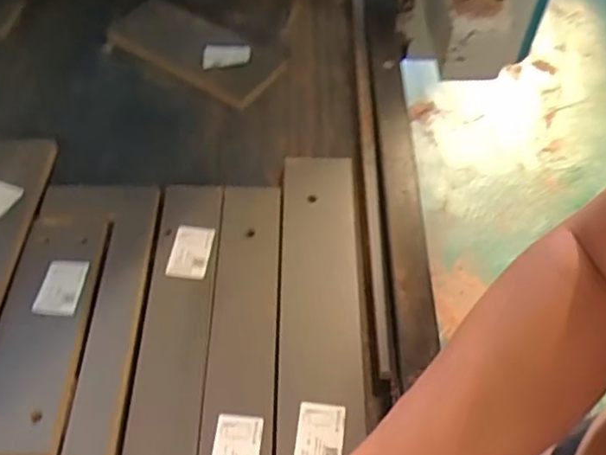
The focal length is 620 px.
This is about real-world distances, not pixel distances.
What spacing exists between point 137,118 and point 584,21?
2.175 m

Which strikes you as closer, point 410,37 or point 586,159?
point 410,37

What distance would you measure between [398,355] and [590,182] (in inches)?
60.64

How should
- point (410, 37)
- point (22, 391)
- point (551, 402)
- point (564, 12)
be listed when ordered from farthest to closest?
point (564, 12), point (410, 37), point (22, 391), point (551, 402)

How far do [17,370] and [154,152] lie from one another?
13.08 inches

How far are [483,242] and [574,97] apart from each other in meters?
0.751

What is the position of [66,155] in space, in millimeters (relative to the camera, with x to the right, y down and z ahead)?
(-302, -92, 795)

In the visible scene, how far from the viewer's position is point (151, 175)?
80.5cm

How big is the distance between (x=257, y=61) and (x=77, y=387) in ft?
1.526

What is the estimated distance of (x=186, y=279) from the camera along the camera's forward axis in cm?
63.2

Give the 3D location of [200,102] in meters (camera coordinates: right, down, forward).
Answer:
(-0.131, -0.161, 0.805)

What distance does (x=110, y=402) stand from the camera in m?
0.570

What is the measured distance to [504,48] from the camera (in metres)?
0.951

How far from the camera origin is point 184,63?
2.719 ft

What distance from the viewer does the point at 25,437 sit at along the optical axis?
520 millimetres

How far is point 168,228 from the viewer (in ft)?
2.186

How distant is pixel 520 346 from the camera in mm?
353

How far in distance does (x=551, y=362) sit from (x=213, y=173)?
531 mm

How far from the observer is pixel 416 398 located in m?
0.360

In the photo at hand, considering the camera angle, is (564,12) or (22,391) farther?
(564,12)

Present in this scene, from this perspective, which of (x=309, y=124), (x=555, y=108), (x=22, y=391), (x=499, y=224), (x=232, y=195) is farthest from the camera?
(x=555, y=108)

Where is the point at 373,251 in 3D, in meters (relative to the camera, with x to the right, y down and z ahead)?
(0.076, 0.025, 0.666)

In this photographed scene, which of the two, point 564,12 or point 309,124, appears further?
point 564,12
